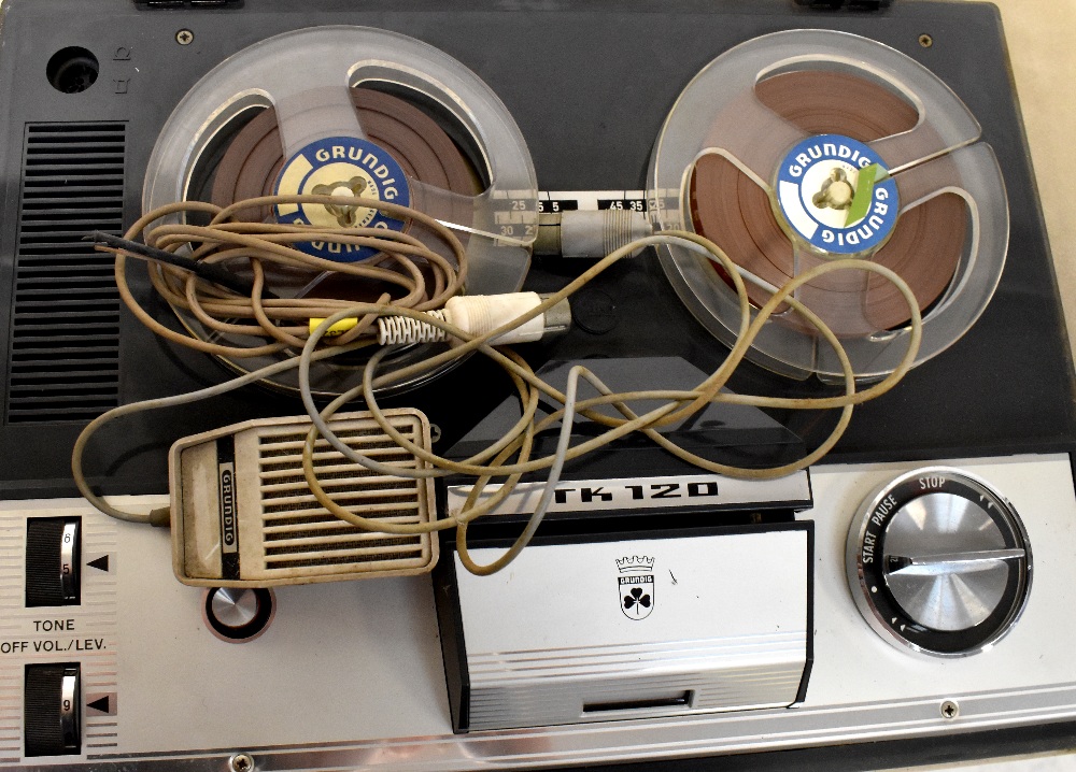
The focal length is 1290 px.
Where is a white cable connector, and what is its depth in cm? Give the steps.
Position in the image: (479, 320)
Opposite edges: (378, 329), (569, 312)
Apparent size = √((569 - 378)² + (329 - 312)²) = 192 px
Actual size ≈ 6.6 cm
Distance = focal length · actual size / apparent size = 1290 · 6.6 / 192 = 44.3 cm
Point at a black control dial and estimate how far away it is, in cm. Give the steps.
Position in the image: (939, 561)
Opposite edges: (883, 486), (995, 639)
Apparent size = √((995 - 883)² + (639 - 486)²) = 190 px
Actual size ≈ 7.0 cm
Distance = focal length · actual size / apparent size = 1290 · 7.0 / 190 = 47.5 cm
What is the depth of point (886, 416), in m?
0.499
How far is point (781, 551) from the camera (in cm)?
45.4
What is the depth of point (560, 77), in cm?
52.0
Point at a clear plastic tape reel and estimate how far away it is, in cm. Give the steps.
Position in the image: (329, 113)
Opposite edges: (200, 81), (536, 206)
Apparent size = √((536 - 200)² + (206 - 81)²) = 358 px
Actual size ≈ 13.5 cm
Distance = focal length · actual size / apparent size = 1290 · 13.5 / 358 = 48.6 cm
